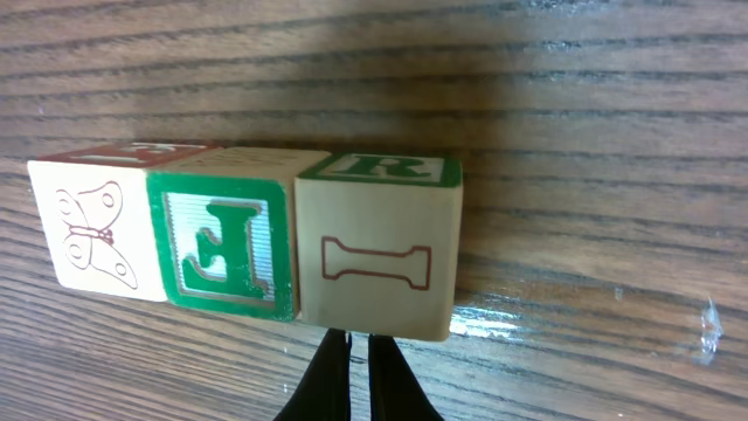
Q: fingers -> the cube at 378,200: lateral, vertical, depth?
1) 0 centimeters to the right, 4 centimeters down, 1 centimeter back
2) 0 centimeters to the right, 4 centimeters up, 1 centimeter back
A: 2) 0 centimeters to the right, 4 centimeters up, 1 centimeter back
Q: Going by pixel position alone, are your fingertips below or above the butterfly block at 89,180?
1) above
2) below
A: 2) below
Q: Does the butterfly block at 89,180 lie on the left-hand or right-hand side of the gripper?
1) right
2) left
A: 2) left
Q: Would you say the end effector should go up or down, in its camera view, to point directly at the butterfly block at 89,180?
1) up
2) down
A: 1) up
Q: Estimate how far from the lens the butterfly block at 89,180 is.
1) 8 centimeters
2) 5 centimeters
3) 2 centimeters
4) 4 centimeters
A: 1) 8 centimeters
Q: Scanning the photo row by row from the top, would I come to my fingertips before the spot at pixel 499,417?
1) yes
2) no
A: 1) yes
